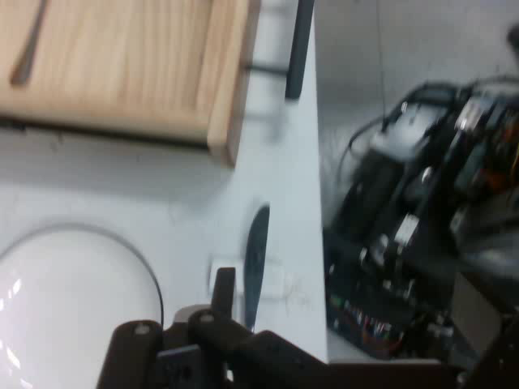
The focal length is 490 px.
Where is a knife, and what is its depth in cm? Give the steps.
Pixel: (256, 242)
Opposite edges: (244, 266), (264, 268)
Size in pixels = sqrt((264 - 244)**2 + (268 - 266)**2) = 20 px
Physical size ~ 2.0 cm
Distance = focal length * physical size / size in pixels = 490 * 2.0 / 20 = 49.0 cm
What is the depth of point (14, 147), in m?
0.51
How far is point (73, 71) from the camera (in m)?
0.52
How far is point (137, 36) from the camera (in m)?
0.52
